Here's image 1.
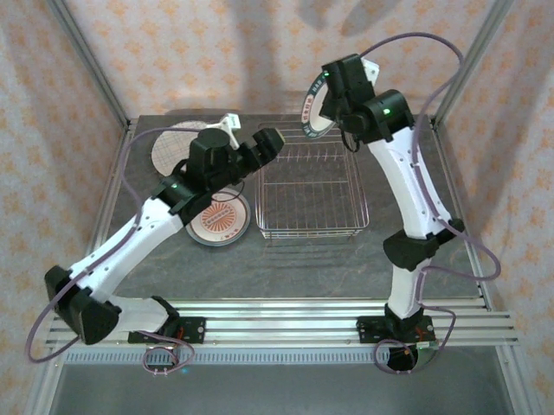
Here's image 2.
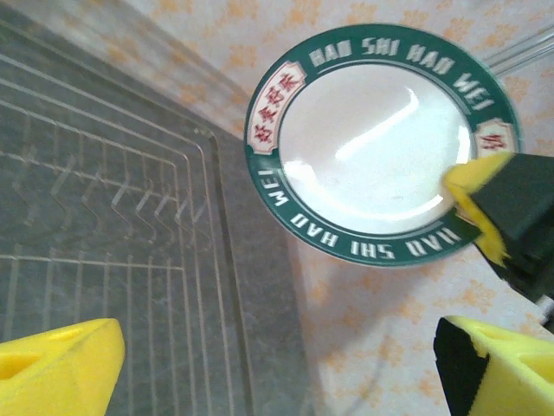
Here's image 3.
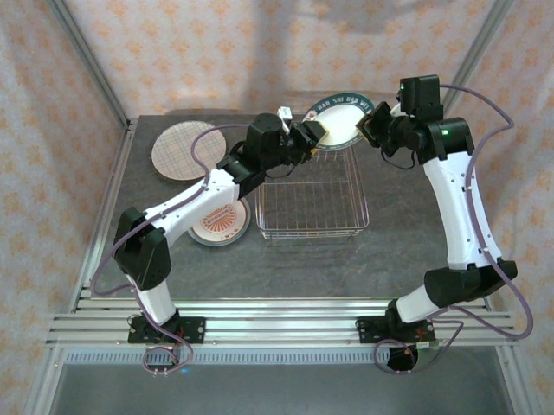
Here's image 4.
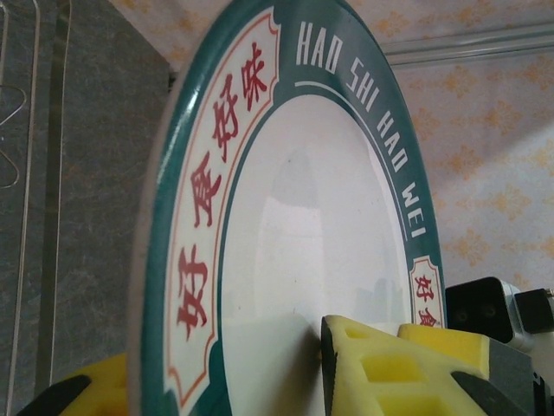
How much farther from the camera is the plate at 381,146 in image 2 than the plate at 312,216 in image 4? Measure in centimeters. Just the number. 13.1
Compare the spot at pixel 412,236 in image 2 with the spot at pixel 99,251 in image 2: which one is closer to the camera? spot at pixel 412,236 in image 2
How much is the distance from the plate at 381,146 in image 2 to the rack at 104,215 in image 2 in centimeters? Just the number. 36.3
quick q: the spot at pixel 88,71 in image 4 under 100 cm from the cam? yes
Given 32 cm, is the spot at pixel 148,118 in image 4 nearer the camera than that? no
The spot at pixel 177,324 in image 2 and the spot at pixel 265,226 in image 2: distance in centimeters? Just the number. 32.3
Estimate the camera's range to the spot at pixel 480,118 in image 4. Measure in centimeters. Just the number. 56.7
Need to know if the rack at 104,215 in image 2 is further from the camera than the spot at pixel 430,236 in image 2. yes
